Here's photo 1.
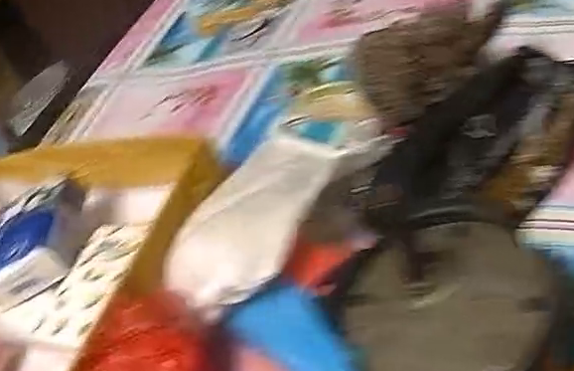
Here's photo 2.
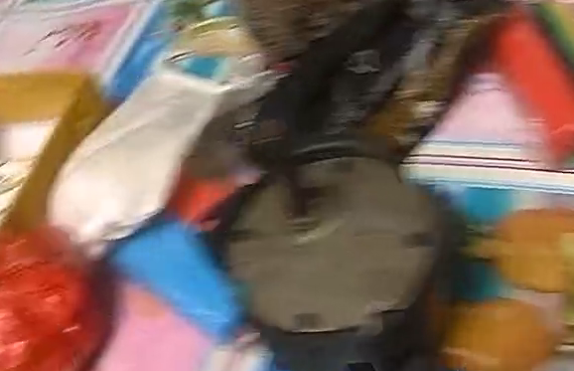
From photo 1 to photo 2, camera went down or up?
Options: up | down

down

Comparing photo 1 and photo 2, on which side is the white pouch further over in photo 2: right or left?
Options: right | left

left

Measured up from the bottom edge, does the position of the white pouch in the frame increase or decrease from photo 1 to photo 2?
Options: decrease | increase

increase

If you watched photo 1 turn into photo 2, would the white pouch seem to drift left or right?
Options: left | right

left

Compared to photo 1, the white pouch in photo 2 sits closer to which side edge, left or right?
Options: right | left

left

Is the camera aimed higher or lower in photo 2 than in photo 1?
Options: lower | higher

lower

